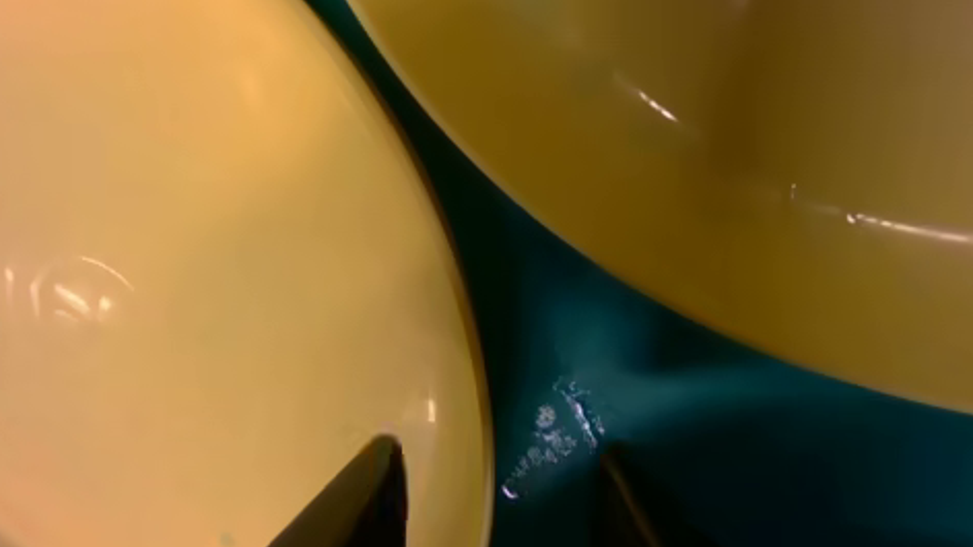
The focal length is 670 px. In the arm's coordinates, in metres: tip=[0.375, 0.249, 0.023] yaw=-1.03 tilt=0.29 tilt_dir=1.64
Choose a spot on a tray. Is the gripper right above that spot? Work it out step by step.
Tray: pixel (666, 397)
Spot straight below the gripper: (528, 393)
Gap right in the image ≈ 0.023 m
Gap up in the image ≈ 0.002 m
Image right, in the arm's axes = (cos(yaw), sin(yaw)) = (cos(-1.03), sin(-1.03)) = (0.515, -0.857)
Image up, in the arm's axes = (-sin(yaw), cos(yaw)) = (0.857, 0.515)
Move = gap right × image right + gap up × image up = 0.023 × (0.515, -0.857) + 0.002 × (0.857, 0.515) = (0.014, -0.019) m
Goal = tip + move = (0.375, 0.249) + (0.014, -0.019) = (0.389, 0.230) m
Distance to move = √(0.014² + (-0.019)²) = 0.024 m
Lined up (within 0.02 m)? 0.024 ≥ 0.02, so no
